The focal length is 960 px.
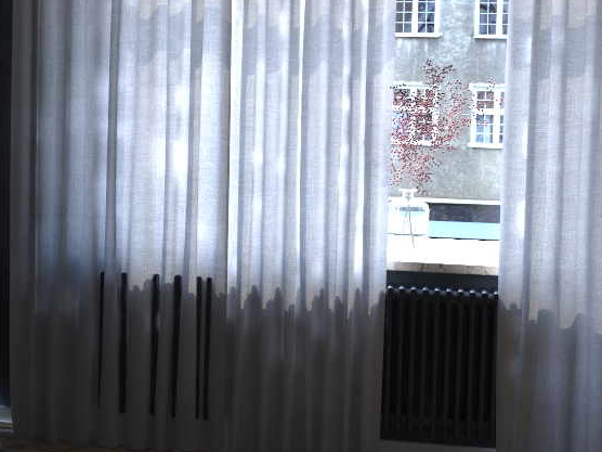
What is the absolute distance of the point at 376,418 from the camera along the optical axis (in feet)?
12.9

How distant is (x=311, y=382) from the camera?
12.8 feet

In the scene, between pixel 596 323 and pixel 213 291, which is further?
pixel 213 291

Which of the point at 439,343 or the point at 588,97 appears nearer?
the point at 588,97

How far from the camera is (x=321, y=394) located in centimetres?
395

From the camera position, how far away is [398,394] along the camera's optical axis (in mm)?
3924

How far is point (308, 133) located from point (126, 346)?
119cm

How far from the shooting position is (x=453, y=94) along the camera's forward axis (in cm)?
415

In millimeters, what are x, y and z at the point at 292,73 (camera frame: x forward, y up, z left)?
(3794, 607, 32)

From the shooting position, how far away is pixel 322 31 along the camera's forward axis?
3.81 metres

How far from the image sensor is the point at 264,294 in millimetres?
3894

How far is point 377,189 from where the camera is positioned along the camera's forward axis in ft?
12.5

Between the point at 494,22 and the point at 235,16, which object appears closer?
the point at 235,16

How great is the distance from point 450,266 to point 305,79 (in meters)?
0.96

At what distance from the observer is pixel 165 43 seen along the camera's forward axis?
394 centimetres

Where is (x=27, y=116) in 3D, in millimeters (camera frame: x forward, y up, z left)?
(4004, 464, 1162)

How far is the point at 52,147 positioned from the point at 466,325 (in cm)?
187

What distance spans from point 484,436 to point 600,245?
94 centimetres

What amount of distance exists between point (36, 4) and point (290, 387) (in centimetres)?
191

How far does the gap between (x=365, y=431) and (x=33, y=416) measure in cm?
142

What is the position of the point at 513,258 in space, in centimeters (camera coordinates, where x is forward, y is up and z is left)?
(379, -12, -82)
